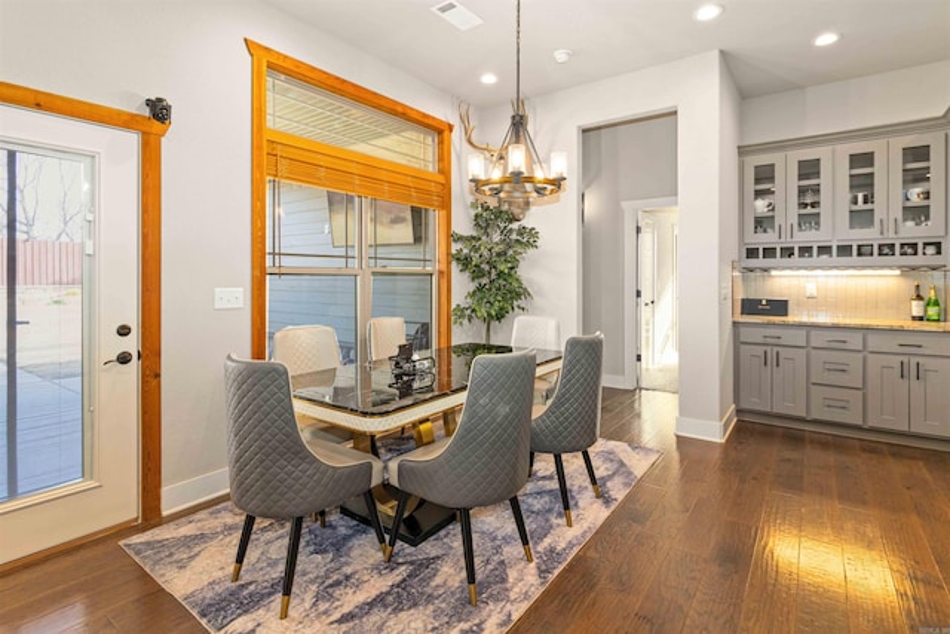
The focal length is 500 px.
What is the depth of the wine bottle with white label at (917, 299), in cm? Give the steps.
Edge pixels: (917, 282), (917, 321)
Real span ≈ 32.5 cm
Apparent span = 321 - 282 = 39 px
Depth = focal length * real span / apparent span = 500 * 32.5 / 39 = 416.7 cm
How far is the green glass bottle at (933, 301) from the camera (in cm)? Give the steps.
Edge pixels: (933, 284), (933, 321)
Real span ≈ 30.2 cm
Apparent span = 321 - 284 = 37 px
Depth = focal length * real span / apparent span = 500 * 30.2 / 37 = 408.1 cm
